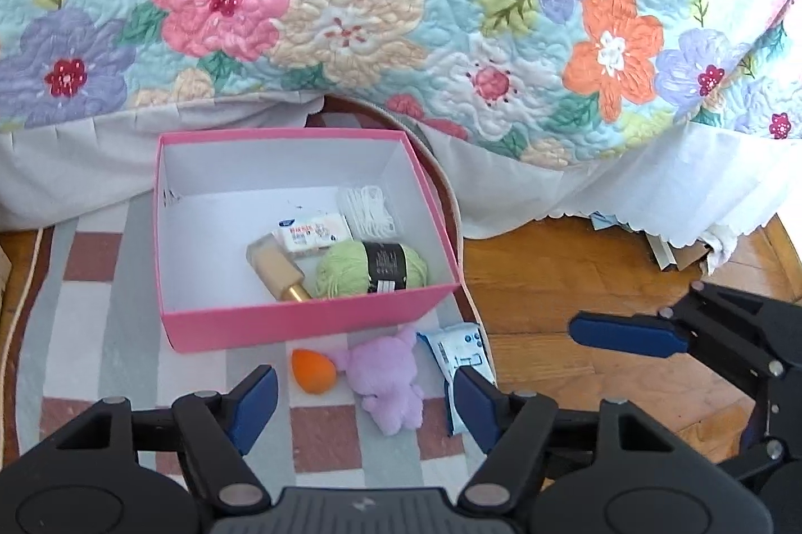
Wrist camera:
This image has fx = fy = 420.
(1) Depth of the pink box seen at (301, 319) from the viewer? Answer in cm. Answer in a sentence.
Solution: The pink box seen at (301, 319) has a depth from the camera of 39.1 cm.
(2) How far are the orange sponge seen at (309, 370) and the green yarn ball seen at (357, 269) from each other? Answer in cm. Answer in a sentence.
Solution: Between the orange sponge seen at (309, 370) and the green yarn ball seen at (357, 269), the distance is 11.3 cm.
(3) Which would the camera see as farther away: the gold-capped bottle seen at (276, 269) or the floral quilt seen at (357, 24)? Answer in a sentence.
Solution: Between the gold-capped bottle seen at (276, 269) and the floral quilt seen at (357, 24), the one lying at greater depth is the gold-capped bottle.
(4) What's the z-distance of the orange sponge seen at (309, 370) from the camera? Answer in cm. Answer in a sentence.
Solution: The z-distance from the camera to the orange sponge seen at (309, 370) is 40.7 cm.
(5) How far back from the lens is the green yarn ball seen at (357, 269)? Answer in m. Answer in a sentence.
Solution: The green yarn ball seen at (357, 269) lies at roughly 0.428 m from the camera.
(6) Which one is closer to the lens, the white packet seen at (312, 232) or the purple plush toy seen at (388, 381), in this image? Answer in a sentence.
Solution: Between the white packet seen at (312, 232) and the purple plush toy seen at (388, 381), the one more in the foreground is the purple plush toy.
